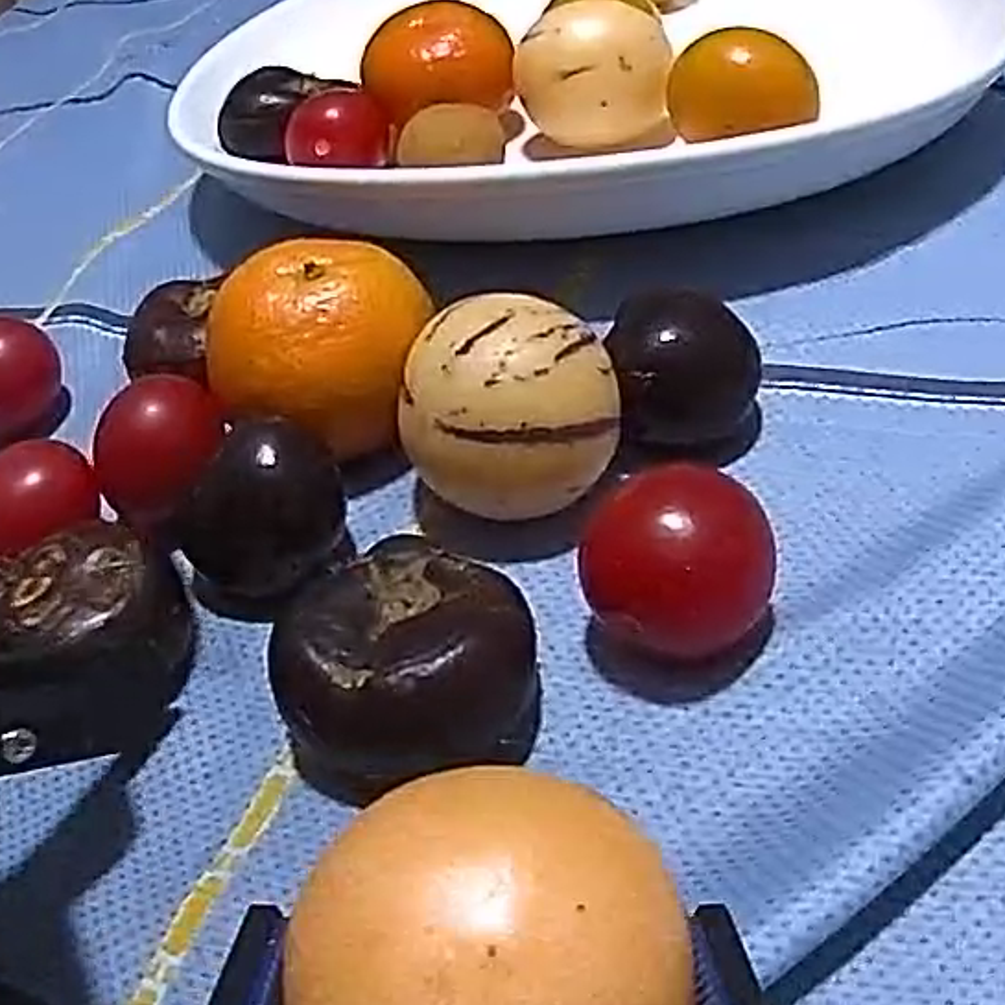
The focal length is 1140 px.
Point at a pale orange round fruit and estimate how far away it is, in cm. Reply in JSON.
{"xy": [489, 937], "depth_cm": 9.9}
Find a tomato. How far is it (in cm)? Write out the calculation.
Position in the image: (673, 554)
Opposite edges: (677, 463), (677, 661)
Apparent span = 661 - 463 = 198 px
Real span ≈ 3.0 cm
Distance = focal length * real span / apparent span = 1140 * 3.0 / 198 = 17.3 cm
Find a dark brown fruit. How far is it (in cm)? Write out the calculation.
Position in the image: (408, 653)
Opposite edges: (275, 694), (533, 629)
Apparent span = sqrt((533 - 275)^2 + (694 - 629)^2) = 266 px
Real span ≈ 3.9 cm
Distance = focal length * real span / apparent span = 1140 * 3.9 / 266 = 16.7 cm
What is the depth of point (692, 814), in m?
0.158
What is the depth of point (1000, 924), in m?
0.137
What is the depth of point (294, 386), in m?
0.202
